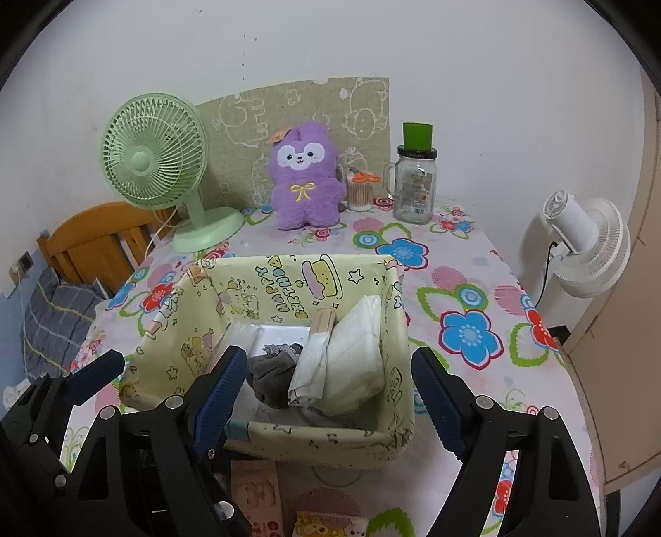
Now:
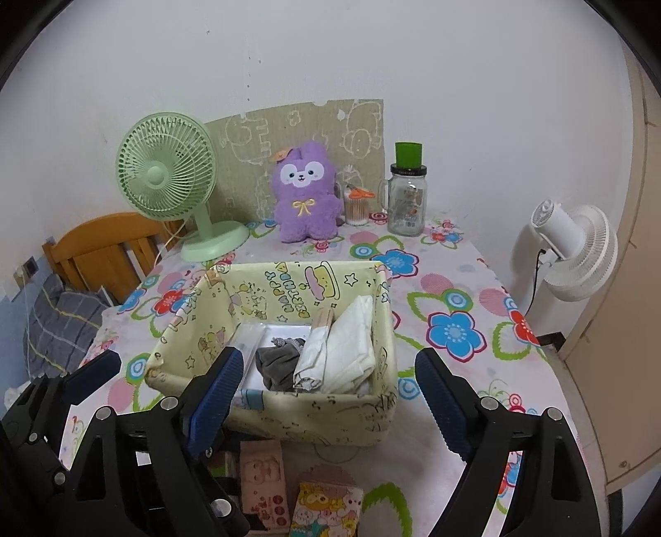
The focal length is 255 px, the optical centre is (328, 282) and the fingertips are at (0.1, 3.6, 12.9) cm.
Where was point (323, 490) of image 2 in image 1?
[322, 520]
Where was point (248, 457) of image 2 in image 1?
[240, 478]
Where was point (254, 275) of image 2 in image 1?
[244, 270]
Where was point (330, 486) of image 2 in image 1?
[330, 516]
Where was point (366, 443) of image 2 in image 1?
[371, 467]
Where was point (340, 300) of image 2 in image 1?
[343, 300]
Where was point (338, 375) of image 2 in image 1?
[341, 393]
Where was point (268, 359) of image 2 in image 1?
[259, 372]
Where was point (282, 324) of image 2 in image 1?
[277, 325]
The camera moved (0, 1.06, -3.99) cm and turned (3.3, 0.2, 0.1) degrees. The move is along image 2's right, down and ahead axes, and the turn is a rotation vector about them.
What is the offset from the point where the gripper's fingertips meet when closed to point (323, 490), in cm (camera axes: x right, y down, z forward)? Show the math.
In image 1: (322, 520)
Lens distortion: too large to triangulate
Depth by eye ≈ 14.8 cm
Right of the camera ≈ -0.4 cm
Down from the camera ≈ 15.9 cm
From the fingertips = (right, down, depth) - fingertips = (-0.4, 15.9, 14.8) - (0.1, 3.6, 12.9) = (-0.5, 12.3, 1.9) cm
If I closed now, would that point be between the fingertips? no
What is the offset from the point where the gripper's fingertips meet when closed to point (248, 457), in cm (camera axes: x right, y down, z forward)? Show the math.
In image 1: (240, 478)
Lens distortion: too large to triangulate
Depth by eye ≈ 18.4 cm
Right of the camera ≈ -7.3 cm
Down from the camera ≈ 15.9 cm
From the fingertips = (right, down, depth) - fingertips = (-7.3, 15.9, 18.4) - (0.1, 3.6, 12.9) = (-7.4, 12.3, 5.5) cm
If I closed now, would that point be between the fingertips? no
